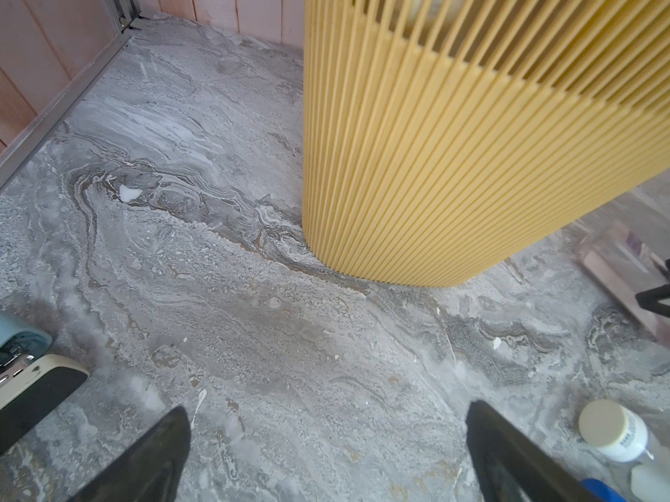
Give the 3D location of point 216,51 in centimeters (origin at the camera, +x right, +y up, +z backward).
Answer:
(-16.8, 26.2, -40.0)

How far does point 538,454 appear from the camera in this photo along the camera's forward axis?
0.069 m

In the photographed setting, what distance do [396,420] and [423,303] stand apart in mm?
103

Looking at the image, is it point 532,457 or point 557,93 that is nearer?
point 532,457

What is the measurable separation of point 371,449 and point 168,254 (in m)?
0.233

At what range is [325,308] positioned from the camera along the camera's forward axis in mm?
260

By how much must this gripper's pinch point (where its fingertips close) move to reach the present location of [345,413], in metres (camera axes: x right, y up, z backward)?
(0.011, -0.069, -0.131)

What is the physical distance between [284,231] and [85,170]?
0.208 meters

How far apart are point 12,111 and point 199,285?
32.5 centimetres

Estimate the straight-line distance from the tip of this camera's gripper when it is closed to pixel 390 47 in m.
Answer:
0.124

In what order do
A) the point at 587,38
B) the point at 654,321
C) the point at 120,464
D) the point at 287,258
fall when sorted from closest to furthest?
the point at 120,464 → the point at 587,38 → the point at 287,258 → the point at 654,321

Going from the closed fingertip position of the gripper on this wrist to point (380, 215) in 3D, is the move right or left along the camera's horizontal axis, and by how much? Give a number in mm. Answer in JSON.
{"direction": "right", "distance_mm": 32}

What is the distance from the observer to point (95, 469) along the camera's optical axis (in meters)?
0.181

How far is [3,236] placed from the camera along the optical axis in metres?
0.237

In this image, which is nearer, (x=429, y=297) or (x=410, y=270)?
(x=410, y=270)

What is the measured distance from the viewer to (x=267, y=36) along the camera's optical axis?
1.489ft

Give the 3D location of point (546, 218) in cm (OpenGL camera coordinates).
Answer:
(12.6, 1.8, -17.3)

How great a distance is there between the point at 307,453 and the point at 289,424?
0.91 inches

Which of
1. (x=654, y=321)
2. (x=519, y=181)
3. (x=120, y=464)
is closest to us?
(x=120, y=464)

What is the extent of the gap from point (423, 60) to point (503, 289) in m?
0.271

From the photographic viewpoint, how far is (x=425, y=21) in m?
0.096

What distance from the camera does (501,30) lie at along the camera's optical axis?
9.2 centimetres

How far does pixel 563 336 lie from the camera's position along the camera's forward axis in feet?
0.964

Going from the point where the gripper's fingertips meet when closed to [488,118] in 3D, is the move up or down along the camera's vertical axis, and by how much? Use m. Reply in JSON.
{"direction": "up", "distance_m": 0.103}

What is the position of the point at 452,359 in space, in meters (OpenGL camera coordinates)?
(0.108, -0.094, -0.261)

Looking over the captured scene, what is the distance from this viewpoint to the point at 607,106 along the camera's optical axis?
106mm

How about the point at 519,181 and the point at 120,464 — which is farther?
the point at 519,181
